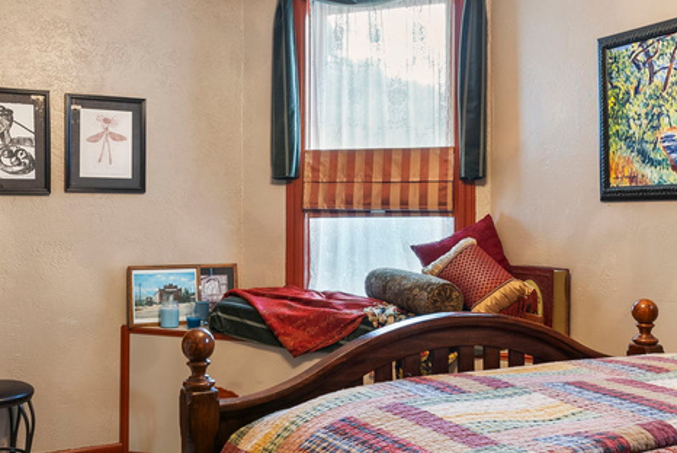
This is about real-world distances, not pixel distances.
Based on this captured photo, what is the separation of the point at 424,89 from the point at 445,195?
0.57 meters

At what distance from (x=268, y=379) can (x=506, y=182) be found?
155 cm

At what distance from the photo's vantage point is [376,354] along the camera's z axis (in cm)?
193

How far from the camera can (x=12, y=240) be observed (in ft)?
11.7

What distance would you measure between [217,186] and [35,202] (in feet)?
3.32

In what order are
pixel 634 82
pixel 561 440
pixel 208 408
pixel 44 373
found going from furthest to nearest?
pixel 44 373, pixel 634 82, pixel 208 408, pixel 561 440

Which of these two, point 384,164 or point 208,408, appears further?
point 384,164

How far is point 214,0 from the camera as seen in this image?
4108 mm

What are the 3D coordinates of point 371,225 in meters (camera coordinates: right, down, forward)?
(0.16, -0.01, 3.98)

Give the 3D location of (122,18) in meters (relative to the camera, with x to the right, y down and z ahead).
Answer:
(-1.18, -1.14, 3.84)

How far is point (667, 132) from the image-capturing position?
2.98m

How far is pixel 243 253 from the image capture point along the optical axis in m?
4.21

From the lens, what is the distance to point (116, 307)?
3.86 m

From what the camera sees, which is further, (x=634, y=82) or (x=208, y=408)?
(x=634, y=82)

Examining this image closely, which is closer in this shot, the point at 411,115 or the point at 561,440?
the point at 561,440

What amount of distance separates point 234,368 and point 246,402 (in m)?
1.86

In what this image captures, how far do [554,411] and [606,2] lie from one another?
7.51 ft

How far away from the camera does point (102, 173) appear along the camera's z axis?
12.5 feet

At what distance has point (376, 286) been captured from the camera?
3.41 metres

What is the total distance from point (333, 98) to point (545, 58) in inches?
44.2

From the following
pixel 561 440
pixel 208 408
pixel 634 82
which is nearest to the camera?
pixel 561 440

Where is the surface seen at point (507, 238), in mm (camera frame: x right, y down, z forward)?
(834, 59, 3738)

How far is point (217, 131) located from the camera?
13.6 ft
